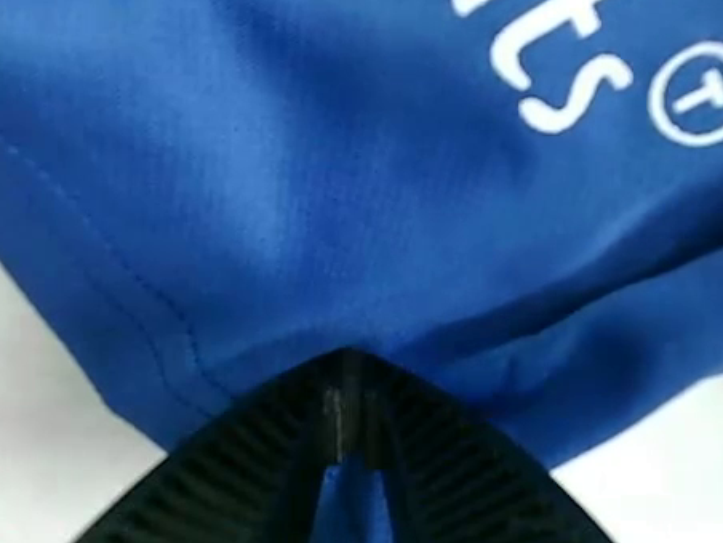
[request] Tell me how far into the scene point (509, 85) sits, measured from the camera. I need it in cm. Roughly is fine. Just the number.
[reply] 11
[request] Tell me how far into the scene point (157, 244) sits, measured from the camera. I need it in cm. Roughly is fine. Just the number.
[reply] 11
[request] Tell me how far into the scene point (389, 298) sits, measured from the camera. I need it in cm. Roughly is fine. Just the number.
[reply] 12
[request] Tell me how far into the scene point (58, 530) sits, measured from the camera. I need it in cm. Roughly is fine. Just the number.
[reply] 13
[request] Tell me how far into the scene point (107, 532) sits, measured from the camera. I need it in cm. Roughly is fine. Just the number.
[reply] 8
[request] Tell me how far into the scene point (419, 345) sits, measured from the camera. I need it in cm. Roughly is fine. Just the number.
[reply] 13
